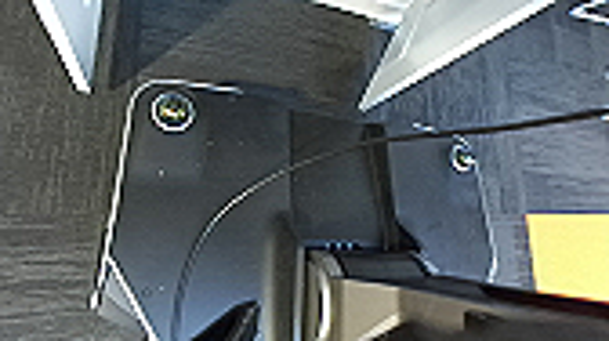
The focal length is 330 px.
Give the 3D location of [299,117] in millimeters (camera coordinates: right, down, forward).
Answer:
(-2, -110, 579)

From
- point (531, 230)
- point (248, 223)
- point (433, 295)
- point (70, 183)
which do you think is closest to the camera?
point (433, 295)

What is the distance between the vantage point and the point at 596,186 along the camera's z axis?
4.275 feet

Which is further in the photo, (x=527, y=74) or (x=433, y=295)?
(x=527, y=74)

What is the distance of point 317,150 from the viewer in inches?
22.34

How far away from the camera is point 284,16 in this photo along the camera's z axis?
84.8 cm

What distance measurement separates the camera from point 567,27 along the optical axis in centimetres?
142.7

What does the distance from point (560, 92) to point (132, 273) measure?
164.3 centimetres

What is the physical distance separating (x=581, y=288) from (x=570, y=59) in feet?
3.142

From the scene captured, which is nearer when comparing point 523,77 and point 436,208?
point 436,208

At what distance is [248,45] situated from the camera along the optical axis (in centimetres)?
79.5

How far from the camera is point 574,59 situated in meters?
1.412

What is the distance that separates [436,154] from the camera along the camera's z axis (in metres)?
0.631

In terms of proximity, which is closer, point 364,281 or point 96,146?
point 364,281

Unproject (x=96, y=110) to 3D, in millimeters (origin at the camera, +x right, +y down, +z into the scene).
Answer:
(-402, -136, 638)

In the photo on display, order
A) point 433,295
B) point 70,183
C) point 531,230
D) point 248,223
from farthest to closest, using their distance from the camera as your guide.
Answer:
point 531,230 → point 70,183 → point 248,223 → point 433,295

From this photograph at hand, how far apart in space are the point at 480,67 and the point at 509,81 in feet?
0.504

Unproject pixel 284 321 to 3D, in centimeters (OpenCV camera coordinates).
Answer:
(-1.9, 17.6, 40.3)

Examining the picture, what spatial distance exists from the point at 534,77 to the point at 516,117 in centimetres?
23.9

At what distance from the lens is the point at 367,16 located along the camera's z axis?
0.961m

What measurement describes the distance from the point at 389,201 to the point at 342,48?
0.535 m

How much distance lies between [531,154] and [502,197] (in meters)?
0.245

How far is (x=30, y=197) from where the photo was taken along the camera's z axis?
0.578 m
